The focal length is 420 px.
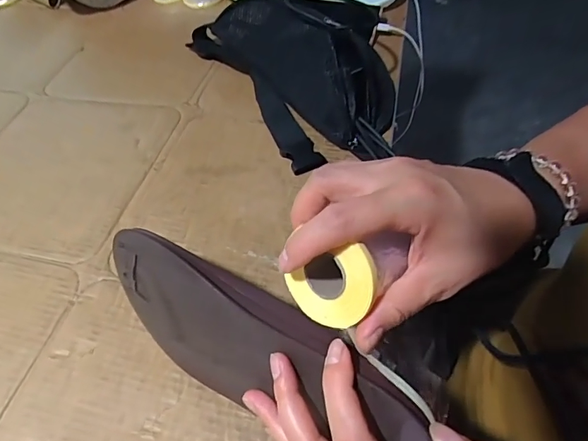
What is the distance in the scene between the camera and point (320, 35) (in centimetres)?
45.3

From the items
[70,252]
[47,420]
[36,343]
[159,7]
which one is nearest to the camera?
[47,420]

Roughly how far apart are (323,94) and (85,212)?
0.931ft

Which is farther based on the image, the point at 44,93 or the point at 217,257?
the point at 44,93

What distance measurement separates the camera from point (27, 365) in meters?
0.330

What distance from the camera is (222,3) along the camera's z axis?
67.8 cm

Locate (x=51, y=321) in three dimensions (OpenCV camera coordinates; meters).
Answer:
(-0.210, 0.087, 0.352)

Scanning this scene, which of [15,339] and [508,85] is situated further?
[508,85]

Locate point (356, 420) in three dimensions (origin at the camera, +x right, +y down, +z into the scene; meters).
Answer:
(0.029, 0.096, 0.210)

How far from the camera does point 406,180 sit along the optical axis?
220 mm

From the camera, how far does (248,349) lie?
0.881ft

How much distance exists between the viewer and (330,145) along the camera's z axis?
474 mm

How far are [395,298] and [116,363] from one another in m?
0.234

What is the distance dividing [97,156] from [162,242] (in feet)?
0.780

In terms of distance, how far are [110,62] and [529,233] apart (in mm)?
577

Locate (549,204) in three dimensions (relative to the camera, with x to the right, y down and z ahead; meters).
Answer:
(0.150, -0.010, 0.257)

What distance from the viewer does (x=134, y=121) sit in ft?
1.665

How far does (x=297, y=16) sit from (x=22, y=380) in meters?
0.437

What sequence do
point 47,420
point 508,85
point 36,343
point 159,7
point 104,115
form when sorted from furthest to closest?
1. point 508,85
2. point 159,7
3. point 104,115
4. point 36,343
5. point 47,420

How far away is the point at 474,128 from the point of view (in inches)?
66.49

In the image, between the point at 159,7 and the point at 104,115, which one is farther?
the point at 159,7

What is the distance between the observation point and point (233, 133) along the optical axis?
488 mm

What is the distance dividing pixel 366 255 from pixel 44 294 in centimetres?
30.6
